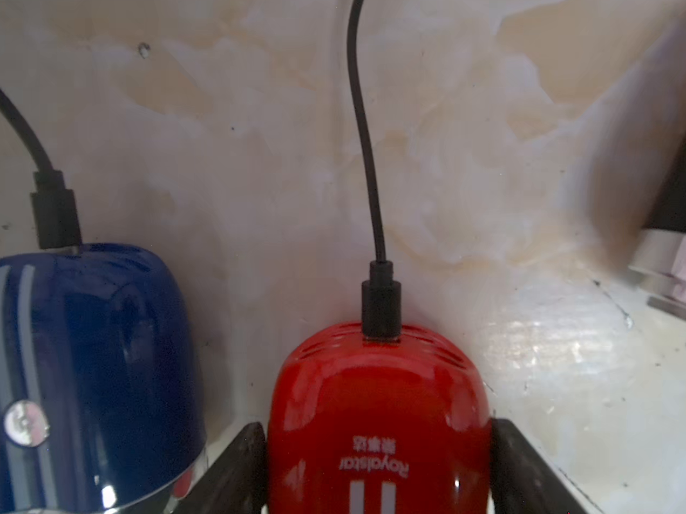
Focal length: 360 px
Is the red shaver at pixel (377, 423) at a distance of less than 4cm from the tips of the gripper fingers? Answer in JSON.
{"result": true}
